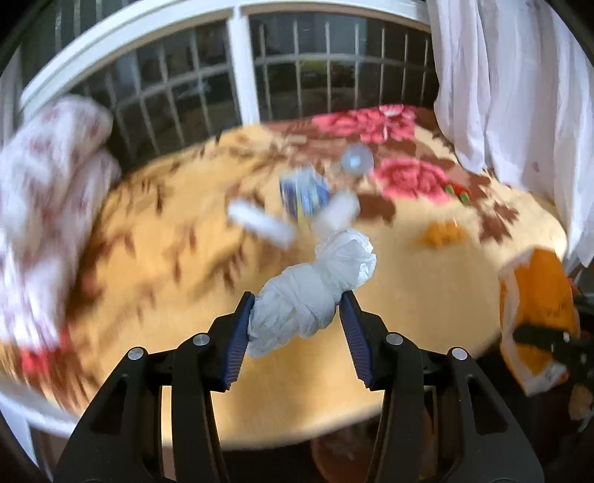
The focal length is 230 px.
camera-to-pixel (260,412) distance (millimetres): 172
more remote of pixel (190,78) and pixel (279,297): pixel (190,78)
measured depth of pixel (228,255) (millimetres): 323
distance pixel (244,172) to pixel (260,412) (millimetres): 438
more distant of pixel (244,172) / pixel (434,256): pixel (244,172)
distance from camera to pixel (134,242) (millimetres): 341
